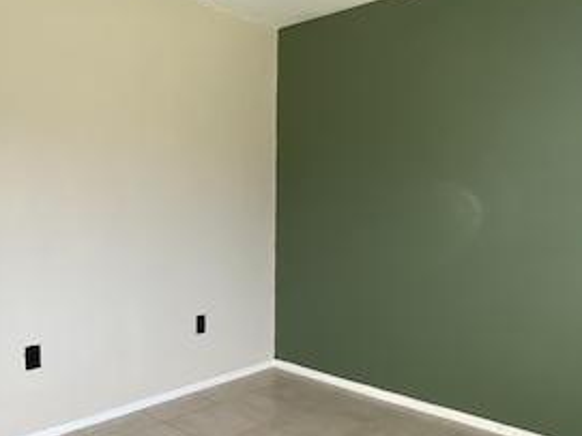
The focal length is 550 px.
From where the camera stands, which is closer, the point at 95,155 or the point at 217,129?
the point at 95,155

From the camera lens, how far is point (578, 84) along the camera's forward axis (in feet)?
9.17

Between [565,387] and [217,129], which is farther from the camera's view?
[217,129]

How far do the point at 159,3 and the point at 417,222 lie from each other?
6.28ft

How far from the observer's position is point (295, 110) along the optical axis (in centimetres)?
388

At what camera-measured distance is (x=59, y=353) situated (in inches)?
107

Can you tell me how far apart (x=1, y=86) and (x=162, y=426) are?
1.91 m

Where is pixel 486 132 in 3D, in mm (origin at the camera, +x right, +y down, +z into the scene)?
(983, -416, 3050)

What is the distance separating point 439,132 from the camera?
321 cm

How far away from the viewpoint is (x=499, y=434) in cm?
295

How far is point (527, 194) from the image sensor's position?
292 centimetres

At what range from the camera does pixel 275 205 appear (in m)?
4.01

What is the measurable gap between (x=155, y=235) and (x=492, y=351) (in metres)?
1.98

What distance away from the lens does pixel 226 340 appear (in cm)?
368

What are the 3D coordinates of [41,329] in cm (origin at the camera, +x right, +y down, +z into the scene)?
(-129, 58, 265)

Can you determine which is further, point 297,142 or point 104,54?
point 297,142

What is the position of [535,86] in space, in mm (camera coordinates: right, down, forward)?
(1158, -605, 2911)

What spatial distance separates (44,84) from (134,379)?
168cm

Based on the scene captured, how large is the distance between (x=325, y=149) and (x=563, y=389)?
194 cm

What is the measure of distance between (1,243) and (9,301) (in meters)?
0.29

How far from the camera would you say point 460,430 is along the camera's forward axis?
300 centimetres
